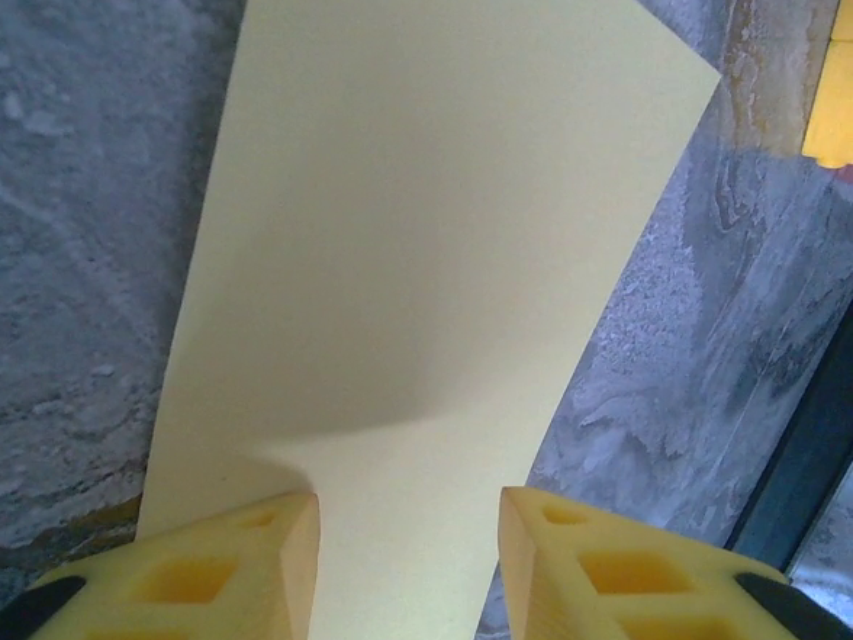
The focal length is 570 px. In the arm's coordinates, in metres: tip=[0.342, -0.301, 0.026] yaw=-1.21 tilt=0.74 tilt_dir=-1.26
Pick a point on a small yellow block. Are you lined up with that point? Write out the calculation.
Small yellow block: at (829, 138)
Going straight down, the gripper lands at: (363, 484)
Gap right in the picture ≈ 0.189 m
Gap up in the picture ≈ 0.036 m
Picture right, in the arm's axes = (cos(yaw), sin(yaw)) = (cos(-1.21), sin(-1.21)) = (0.353, -0.936)
Picture up, in the arm's axes = (-sin(yaw), cos(yaw)) = (0.936, 0.353)
Move = gap right × picture right + gap up × picture up = 0.189 × (0.353, -0.936) + 0.036 × (0.936, 0.353) = (0.100, -0.164) m
New position = tip + move = (0.342, -0.301) + (0.100, -0.164) = (0.442, -0.465) m
Length of the move = √(0.100² + (-0.164)²) = 0.192 m
Lined up (within 0.02 m)? 0.192 ≥ 0.02, so no
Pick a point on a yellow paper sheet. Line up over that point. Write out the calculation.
Yellow paper sheet: at (454, 131)
Going straight down, the gripper lands at: (363, 484)
Gap right in the picture ≈ 0.017 m
Gap up in the picture ≈ 0.059 m
Picture right, in the arm's axes = (cos(yaw), sin(yaw)) = (cos(-1.21), sin(-1.21)) = (0.353, -0.936)
Picture up, in the arm's axes = (-sin(yaw), cos(yaw)) = (0.936, 0.353)
Move = gap right × picture right + gap up × picture up = 0.017 × (0.353, -0.936) + 0.059 × (0.936, 0.353) = (0.061, 0.005) m
New position = tip + move = (0.342, -0.301) + (0.061, 0.005) = (0.403, -0.296) m
Length of the move = √(0.061² + 0.005²) = 0.061 m
Lined up already (within 0.02 m)? 0.061 ≥ 0.02, so no
